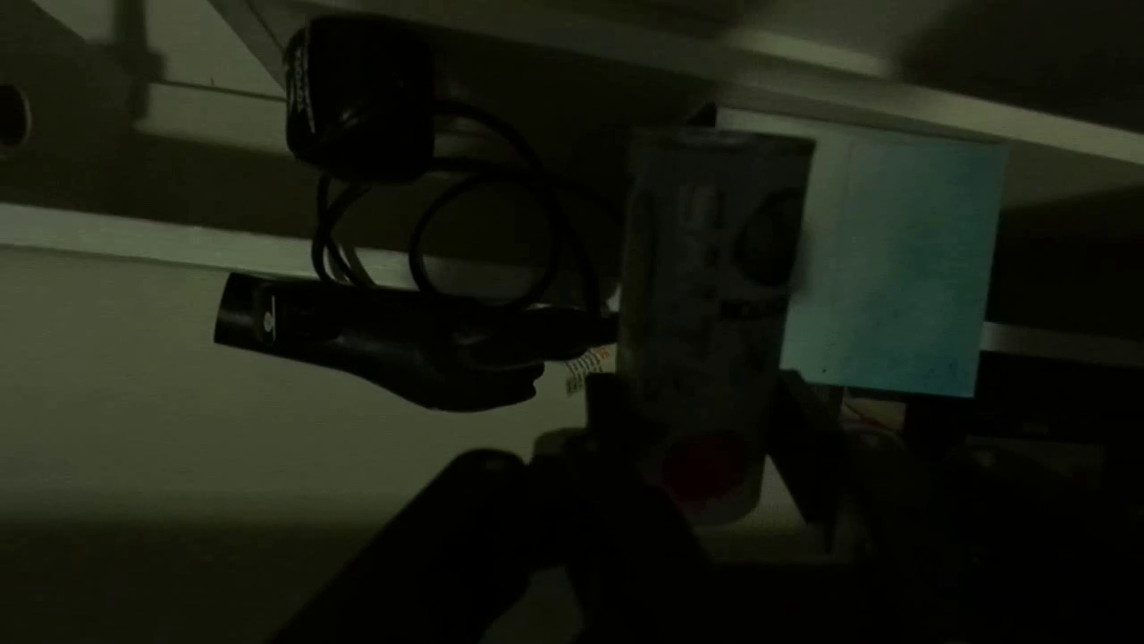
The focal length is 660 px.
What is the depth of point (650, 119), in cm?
30.2
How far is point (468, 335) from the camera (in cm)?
39.5
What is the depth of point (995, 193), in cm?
27.7
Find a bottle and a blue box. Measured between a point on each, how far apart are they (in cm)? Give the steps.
Bottle: at (706, 269), depth ≈ 13.8 cm
Blue box: at (907, 269), depth ≈ 27.4 cm
Gap across the image ≈ 11.2 cm
Depth gap = 27.4 - 13.8 = 13.6 cm
Straight-line distance = √(gap across the image² + depth gap²) = √(11.2² + 13.6²) = 17.6 cm
